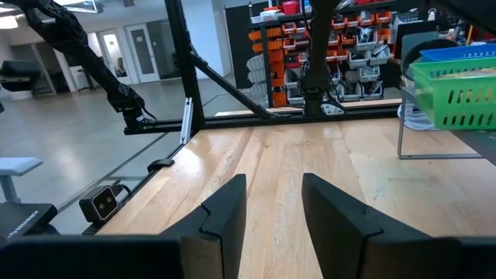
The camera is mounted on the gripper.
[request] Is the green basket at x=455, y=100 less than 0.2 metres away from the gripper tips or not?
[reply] No.
